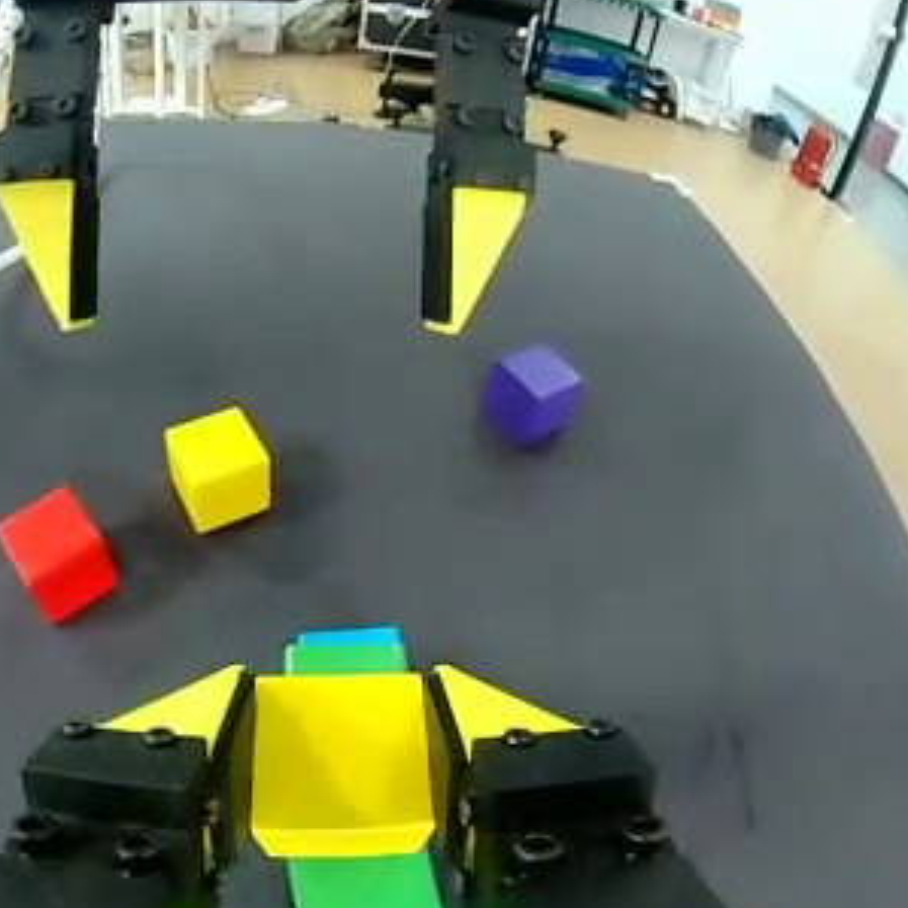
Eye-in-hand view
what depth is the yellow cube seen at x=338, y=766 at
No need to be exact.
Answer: 98 millimetres
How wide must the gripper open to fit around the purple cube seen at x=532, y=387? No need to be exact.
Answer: 45 millimetres
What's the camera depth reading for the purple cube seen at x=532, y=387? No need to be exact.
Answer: 270 millimetres
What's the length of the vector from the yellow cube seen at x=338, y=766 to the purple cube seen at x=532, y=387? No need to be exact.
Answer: 204 millimetres
